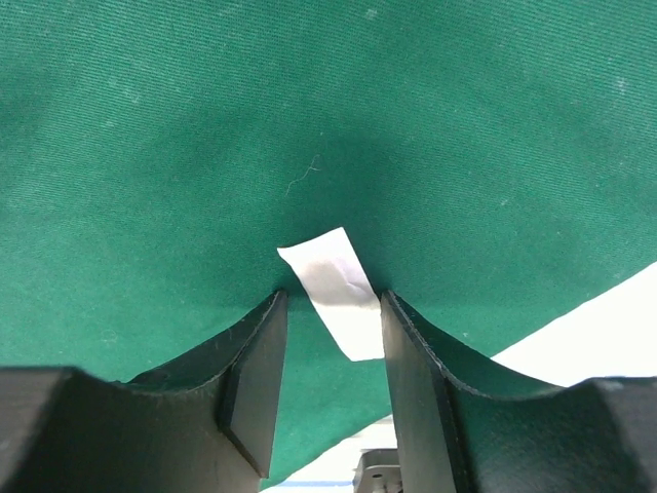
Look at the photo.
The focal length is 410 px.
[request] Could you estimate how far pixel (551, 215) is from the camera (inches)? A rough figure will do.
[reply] The depth is 5in.
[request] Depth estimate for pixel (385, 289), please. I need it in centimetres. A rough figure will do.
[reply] Somewhere near 14cm.
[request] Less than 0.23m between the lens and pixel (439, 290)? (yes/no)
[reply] Yes.
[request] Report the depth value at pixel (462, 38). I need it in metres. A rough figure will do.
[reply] That's 0.09m.
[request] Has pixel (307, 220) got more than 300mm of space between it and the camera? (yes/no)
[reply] No.
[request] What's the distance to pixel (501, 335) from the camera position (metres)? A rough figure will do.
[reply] It's 0.16m away.
